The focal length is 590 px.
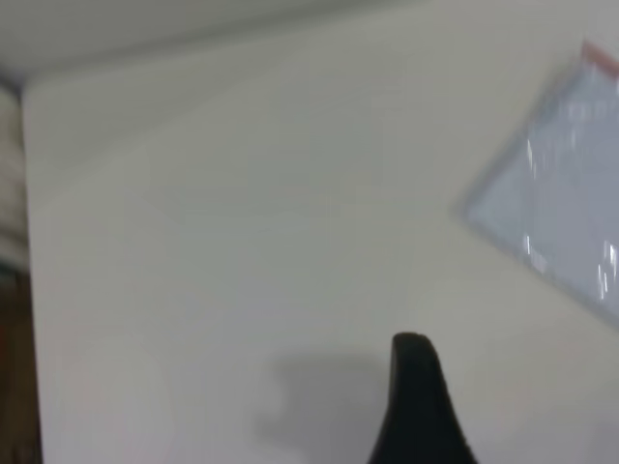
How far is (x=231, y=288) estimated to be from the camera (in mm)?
638

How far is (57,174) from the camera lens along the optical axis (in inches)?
27.21

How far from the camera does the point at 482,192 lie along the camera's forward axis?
2.083ft

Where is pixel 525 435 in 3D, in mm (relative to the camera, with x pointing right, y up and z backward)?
(201, -189, -574)

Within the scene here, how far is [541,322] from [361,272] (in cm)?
18.6

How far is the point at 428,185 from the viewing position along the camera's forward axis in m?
0.64

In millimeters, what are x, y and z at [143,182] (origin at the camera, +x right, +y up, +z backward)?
(-196, 65, -678)

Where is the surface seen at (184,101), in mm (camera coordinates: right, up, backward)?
(-154, 161, -695)

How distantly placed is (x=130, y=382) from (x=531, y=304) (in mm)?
421

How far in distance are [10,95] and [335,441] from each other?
55.7 centimetres

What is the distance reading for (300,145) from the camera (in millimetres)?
669

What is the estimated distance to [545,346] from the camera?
59.2cm

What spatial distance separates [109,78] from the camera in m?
0.71

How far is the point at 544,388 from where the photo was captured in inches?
22.96

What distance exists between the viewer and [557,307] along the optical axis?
1.966 ft

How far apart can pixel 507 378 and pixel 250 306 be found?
27.0cm

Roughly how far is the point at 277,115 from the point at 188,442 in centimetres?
36.6

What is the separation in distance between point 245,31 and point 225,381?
0.41m
